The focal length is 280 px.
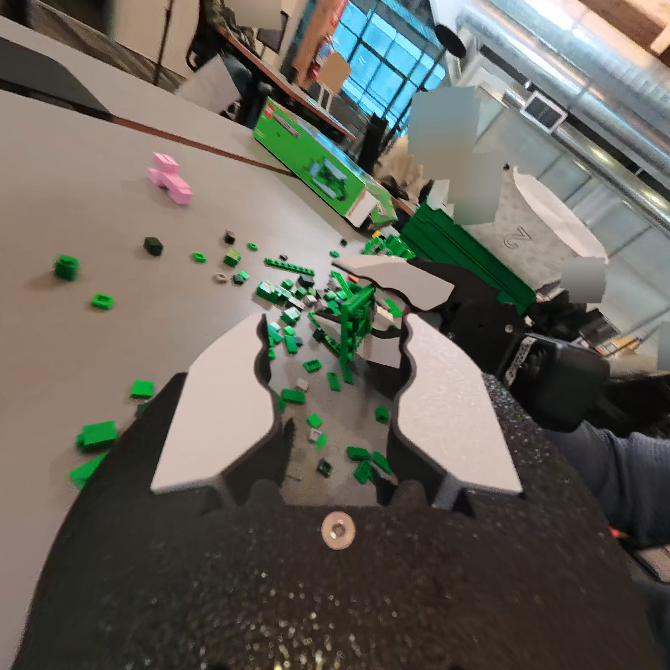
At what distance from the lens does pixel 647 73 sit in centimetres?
302.3

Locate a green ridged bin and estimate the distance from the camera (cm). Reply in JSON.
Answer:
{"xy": [460, 250], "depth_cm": 54.4}

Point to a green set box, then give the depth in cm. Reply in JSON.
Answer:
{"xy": [319, 163], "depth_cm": 55.9}

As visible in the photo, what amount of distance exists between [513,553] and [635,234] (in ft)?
24.015

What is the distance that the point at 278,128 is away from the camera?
1.846 ft

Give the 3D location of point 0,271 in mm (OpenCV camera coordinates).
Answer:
(-160, -30, 134)

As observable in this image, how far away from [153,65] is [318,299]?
4453 millimetres

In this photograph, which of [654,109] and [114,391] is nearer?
[114,391]

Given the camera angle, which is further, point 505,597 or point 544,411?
point 544,411

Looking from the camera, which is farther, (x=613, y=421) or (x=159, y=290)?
(x=613, y=421)

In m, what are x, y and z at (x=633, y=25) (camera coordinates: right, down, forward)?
(3.284, -3.399, 3.089)

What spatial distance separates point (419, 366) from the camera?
0.093 meters

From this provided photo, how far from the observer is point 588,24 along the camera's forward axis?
3109 millimetres

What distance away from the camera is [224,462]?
0.064m

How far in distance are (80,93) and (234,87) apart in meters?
2.640

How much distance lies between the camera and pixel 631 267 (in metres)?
4.991

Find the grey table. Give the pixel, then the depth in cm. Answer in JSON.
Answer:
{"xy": [109, 224], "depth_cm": 19.5}

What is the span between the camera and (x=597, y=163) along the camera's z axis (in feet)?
14.573

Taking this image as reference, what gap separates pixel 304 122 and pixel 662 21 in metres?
5.027

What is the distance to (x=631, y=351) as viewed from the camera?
275.4 centimetres
